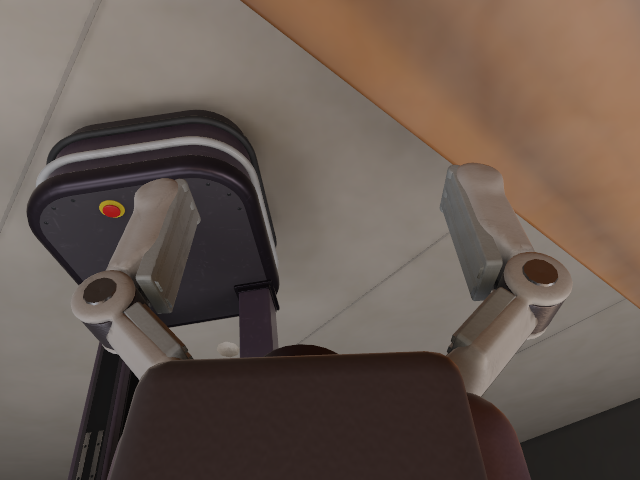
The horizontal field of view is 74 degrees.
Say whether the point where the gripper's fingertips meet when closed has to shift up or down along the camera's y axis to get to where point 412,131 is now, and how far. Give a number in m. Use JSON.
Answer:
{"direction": "up", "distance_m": 0.027}

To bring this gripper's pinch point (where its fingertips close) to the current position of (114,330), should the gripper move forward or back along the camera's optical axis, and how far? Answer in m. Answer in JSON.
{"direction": "back", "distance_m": 0.033}

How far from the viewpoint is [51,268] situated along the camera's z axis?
135.7 centimetres

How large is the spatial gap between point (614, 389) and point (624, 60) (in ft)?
12.442

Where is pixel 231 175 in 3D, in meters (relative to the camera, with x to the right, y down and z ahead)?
(-0.179, -0.131, 0.857)

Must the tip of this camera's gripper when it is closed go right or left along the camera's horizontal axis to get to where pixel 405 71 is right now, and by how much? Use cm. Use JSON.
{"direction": "right", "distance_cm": 2.9}

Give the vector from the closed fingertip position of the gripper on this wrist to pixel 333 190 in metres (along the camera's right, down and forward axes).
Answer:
(0.041, -0.136, 1.157)

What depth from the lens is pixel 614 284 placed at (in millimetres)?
265

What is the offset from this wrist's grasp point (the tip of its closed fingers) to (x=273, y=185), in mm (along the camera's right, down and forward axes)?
(-135, -145, 1111)

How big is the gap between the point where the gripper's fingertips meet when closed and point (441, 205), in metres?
0.035

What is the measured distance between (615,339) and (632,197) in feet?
9.072

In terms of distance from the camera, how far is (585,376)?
9.236 ft

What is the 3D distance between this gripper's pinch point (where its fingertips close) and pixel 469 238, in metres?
0.044

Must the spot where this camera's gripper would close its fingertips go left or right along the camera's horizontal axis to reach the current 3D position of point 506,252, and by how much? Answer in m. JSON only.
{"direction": "right", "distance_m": 0.042}

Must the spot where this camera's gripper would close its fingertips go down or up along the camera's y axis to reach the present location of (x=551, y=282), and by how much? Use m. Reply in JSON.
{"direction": "down", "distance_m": 0.022}

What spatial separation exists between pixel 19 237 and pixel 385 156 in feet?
3.594

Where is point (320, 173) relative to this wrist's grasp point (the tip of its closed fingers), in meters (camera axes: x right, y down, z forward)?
(0.002, -0.178, 1.102)

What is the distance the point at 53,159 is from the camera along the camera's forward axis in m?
0.952

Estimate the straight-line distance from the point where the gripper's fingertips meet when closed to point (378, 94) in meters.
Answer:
0.048

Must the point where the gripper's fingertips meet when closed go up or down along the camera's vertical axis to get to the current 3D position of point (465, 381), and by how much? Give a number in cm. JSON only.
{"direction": "down", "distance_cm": 3.9}
